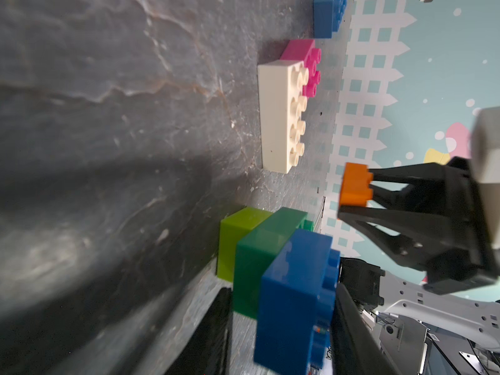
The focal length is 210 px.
(1) How far is the blue brick @ column 295, row 301 from me, looking through this camera? Reply in plain English.
Solution: The depth is 7.7 cm.
